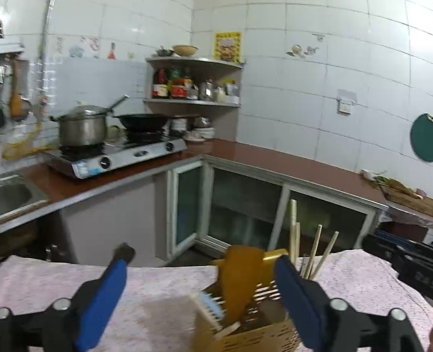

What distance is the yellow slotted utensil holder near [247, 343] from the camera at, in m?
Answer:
0.2 meters
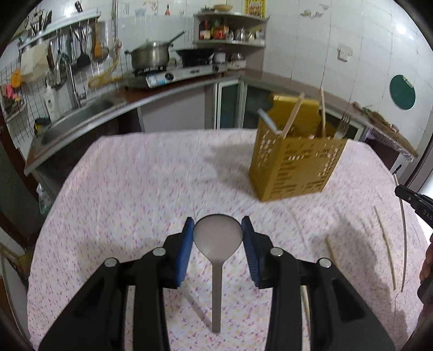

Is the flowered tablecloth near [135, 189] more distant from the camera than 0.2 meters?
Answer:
yes
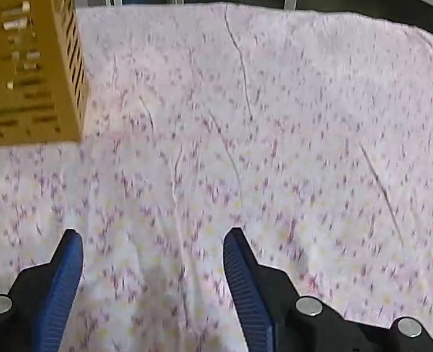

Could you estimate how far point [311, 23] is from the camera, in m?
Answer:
0.4 meters
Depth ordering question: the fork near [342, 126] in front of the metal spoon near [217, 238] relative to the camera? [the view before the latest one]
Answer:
no
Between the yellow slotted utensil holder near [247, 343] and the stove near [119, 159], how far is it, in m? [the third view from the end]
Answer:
0.9 meters
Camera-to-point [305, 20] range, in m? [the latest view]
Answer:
0.4 meters
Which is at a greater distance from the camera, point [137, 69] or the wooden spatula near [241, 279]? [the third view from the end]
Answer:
point [137, 69]
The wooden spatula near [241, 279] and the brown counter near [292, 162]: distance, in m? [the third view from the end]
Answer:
1.3 meters
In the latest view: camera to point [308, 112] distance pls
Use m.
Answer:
0.3 meters
